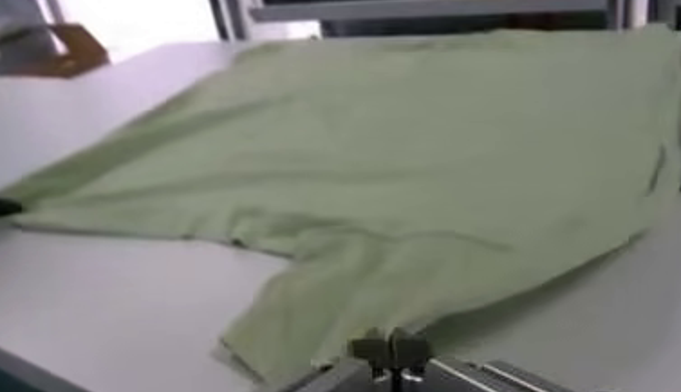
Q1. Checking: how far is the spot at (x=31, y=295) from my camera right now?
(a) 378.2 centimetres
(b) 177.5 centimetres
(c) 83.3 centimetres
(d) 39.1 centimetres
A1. (d)

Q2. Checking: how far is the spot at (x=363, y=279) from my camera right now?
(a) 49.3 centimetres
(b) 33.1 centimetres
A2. (b)

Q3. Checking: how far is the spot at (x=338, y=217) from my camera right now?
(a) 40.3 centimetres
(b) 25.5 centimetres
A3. (a)

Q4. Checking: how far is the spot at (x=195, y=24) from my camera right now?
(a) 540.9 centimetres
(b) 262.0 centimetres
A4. (b)

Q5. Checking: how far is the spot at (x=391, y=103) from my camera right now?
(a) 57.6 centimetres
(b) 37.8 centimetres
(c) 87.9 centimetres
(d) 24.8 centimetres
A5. (a)

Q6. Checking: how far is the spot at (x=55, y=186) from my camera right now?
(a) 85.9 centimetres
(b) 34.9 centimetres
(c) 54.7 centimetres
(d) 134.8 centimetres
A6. (c)

